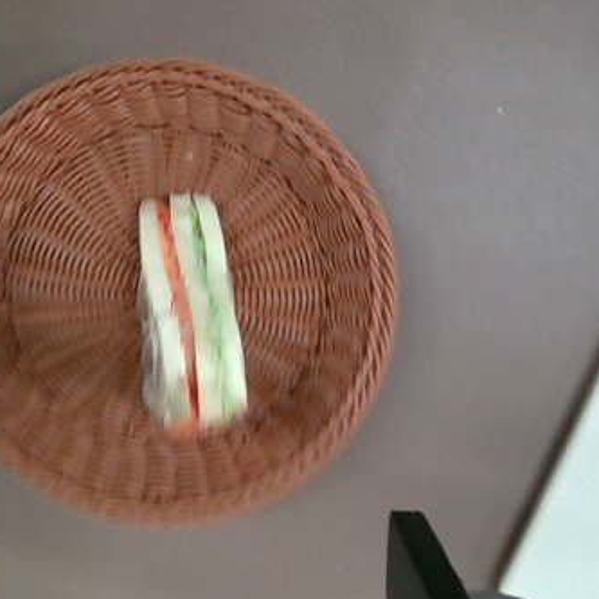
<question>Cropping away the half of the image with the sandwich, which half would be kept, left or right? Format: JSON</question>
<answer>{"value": "right"}</answer>
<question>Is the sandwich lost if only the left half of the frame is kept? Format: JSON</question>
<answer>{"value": "no"}</answer>
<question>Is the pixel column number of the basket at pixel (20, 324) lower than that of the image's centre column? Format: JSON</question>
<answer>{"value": "yes"}</answer>
